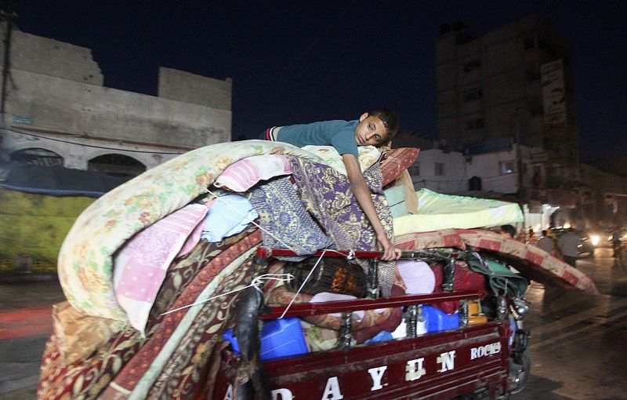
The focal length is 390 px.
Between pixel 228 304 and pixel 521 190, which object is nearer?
pixel 228 304

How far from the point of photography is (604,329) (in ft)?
21.8

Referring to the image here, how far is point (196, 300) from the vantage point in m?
1.80

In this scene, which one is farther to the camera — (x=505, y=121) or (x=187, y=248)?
(x=505, y=121)

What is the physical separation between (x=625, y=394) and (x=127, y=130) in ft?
48.7

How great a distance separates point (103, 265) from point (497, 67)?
1551 inches

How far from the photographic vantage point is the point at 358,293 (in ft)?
7.76

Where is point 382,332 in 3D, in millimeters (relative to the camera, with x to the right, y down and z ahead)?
(438, 848, 2488)

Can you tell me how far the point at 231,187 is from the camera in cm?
186

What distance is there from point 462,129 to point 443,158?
40.7ft

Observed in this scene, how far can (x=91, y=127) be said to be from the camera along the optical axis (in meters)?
13.4

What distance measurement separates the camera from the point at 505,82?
34281 millimetres

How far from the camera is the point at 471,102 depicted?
36625 millimetres

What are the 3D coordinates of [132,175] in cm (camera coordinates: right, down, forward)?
(-653, -89, 1409)

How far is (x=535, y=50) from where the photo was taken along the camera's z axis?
32469 millimetres

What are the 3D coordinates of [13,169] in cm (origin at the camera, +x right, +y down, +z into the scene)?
(-786, -81, 1022)

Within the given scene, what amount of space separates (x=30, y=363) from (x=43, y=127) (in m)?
10.3

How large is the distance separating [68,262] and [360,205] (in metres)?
1.48

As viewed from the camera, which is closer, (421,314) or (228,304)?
(228,304)

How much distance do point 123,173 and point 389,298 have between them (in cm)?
1381

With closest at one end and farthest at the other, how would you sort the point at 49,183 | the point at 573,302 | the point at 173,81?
the point at 573,302, the point at 49,183, the point at 173,81

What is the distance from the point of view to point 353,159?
229 centimetres

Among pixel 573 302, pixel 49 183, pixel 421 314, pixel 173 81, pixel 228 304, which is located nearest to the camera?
pixel 228 304
